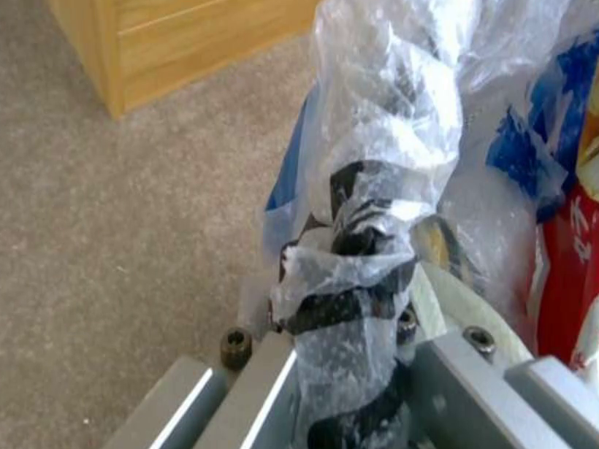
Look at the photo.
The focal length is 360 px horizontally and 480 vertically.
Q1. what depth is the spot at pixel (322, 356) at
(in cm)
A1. 9.2 centimetres or so.

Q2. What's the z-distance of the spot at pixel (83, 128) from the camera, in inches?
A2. It's about 16.4 inches away.

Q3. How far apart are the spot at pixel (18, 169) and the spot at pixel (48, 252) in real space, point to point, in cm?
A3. 8.5 centimetres

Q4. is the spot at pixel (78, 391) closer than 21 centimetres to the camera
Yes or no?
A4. No

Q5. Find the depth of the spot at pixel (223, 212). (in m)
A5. Looks like 0.431 metres.

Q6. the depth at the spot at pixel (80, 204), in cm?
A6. The depth is 37.9 centimetres.

